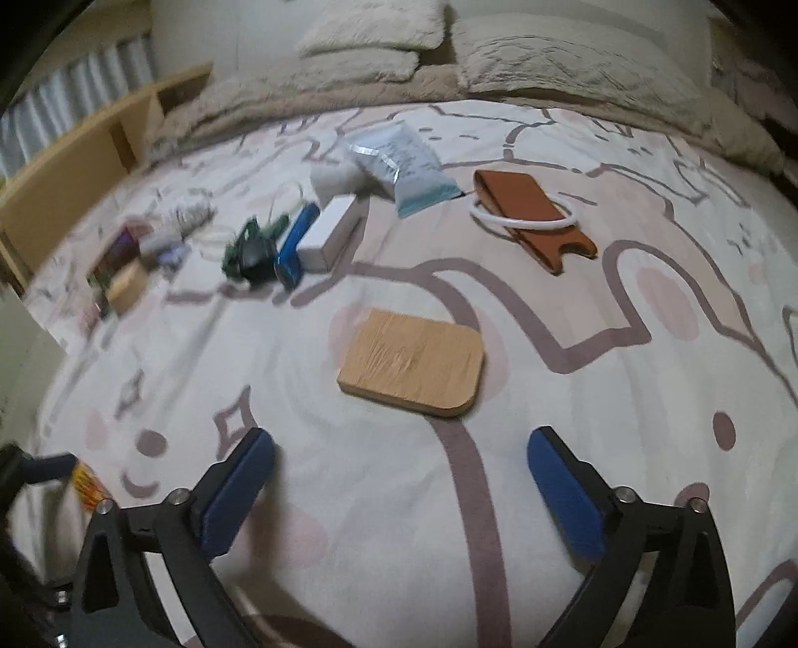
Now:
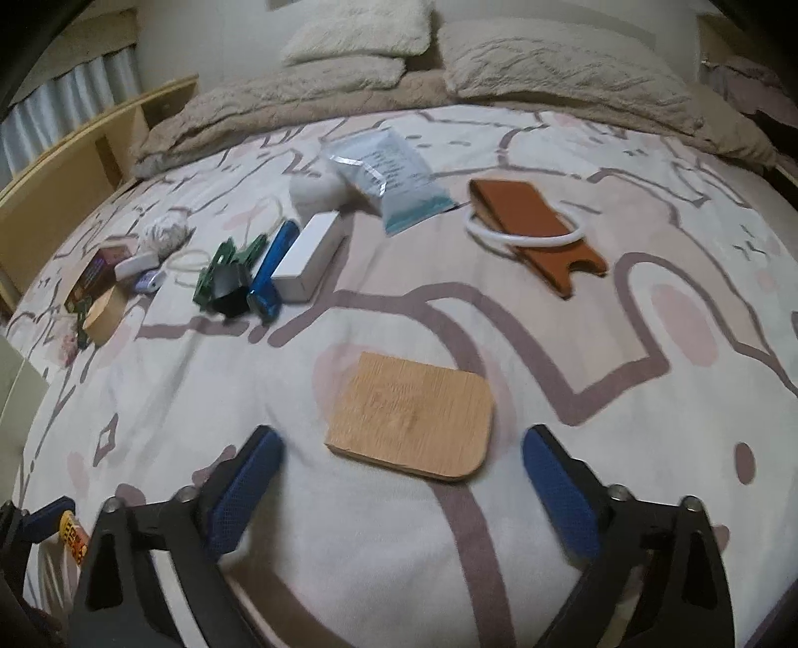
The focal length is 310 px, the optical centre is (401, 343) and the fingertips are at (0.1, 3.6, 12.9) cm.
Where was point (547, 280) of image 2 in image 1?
[540, 259]
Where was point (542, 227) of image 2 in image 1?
[539, 213]
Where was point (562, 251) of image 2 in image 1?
[555, 234]
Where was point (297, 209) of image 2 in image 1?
[317, 192]
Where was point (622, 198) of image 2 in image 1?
[619, 192]
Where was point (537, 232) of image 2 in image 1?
[534, 217]
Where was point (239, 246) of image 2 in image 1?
[263, 224]
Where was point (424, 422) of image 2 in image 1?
[423, 364]
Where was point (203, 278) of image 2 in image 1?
[230, 250]
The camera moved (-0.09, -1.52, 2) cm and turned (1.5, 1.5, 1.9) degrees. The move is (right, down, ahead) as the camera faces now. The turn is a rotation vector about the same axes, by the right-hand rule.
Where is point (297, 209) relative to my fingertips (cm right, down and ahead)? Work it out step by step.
Same point in image 1: (317, 192)
Lens distortion: too large to triangulate
Depth by eye ≈ 20.7 cm
Right of the camera ≈ -7.8 cm
Down from the camera ≈ -10.0 cm
Offset = (right, down, depth) − fingertips = (-7.8, -10.0, 20.7) − (0.1, 3.6, 12.9) = (-7.9, -13.6, 7.8) cm
Between the fingers? no
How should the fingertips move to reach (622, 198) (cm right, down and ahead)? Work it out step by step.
Same point in image 1: (619, 192)
Lens distortion: large, but it has little effect on this depth
With the camera's turn undone = (619, 192) rotated by (-1.5, -1.5, -1.9) degrees = (600, 198)
Shift in x = 600 − 622 = -22 px
Pixels from centre = 600 − 401 = 199 px
Depth = (focal length × move right − pixels from centre × move ahead) / shift = (310 × (-0.09) − 199 × 2) / (-22) = (-27.9 − 398) / (-22) = -425.9 / (-22) = 19.4 cm
Right of the camera ≈ 19.1 cm
Down from the camera ≈ -12.5 cm
Offset = (right, down, depth) − fingertips = (19.1, -12.5, 19.4) − (0.1, 3.6, 12.9) = (19.0, -16.1, 6.5) cm
Between the fingers? no
